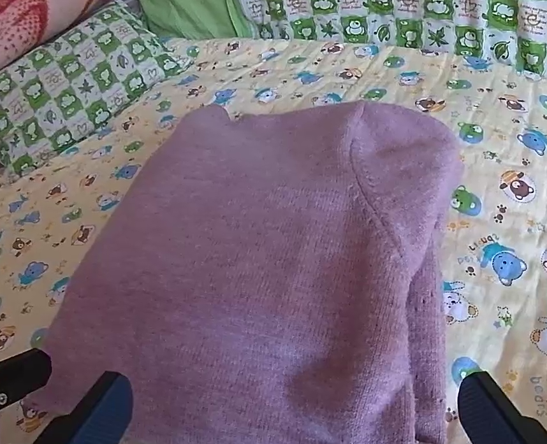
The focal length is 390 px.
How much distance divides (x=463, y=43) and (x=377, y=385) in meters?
0.428

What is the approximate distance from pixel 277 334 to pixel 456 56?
0.416m

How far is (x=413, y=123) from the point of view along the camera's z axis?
11.76 inches

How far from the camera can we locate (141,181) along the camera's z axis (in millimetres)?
300

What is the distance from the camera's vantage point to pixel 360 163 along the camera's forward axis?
0.855 feet

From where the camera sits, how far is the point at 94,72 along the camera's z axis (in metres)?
0.573

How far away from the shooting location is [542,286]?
238mm

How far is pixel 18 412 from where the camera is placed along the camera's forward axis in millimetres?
227

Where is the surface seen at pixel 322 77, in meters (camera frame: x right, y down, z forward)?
(0.060, -0.184, 0.474)

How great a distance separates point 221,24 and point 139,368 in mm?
612

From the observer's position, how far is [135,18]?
63.8 cm

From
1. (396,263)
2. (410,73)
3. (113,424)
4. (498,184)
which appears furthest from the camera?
(410,73)

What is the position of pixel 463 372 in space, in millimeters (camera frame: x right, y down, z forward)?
(116, 90, 208)

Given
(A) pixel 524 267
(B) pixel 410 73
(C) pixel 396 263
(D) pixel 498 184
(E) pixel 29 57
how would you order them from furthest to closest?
(E) pixel 29 57
(B) pixel 410 73
(D) pixel 498 184
(A) pixel 524 267
(C) pixel 396 263

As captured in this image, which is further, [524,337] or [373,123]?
[373,123]

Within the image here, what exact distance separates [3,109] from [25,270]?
0.335m

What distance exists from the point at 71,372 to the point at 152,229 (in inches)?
4.16

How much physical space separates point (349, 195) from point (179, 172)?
134 millimetres

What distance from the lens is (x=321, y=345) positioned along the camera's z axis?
17.4cm

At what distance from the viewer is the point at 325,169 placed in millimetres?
263

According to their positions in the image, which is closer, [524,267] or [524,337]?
[524,337]

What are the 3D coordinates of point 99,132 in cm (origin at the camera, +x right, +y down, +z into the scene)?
(-27.0, -14.5, 56.5)
